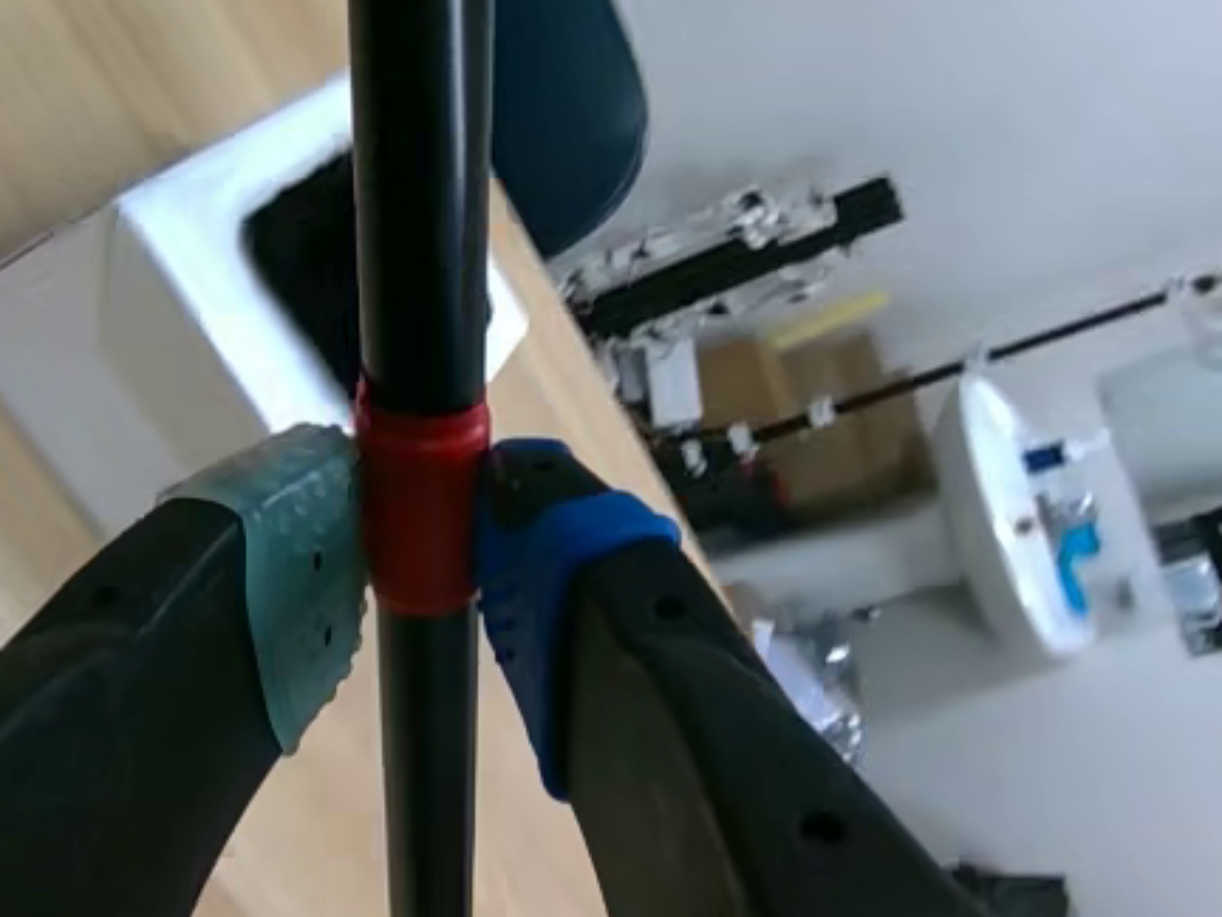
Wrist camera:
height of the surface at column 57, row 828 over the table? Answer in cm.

20.0

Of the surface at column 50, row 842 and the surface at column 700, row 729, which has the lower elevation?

surface at column 50, row 842

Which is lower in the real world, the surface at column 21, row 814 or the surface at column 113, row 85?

surface at column 113, row 85

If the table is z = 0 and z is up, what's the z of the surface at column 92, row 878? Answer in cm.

19.8

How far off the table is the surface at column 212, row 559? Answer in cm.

19.8

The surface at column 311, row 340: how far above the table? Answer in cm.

7.9

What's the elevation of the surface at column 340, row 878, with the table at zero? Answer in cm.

0.0

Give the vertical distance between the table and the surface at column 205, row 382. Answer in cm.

6.7

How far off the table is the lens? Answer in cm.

26.6

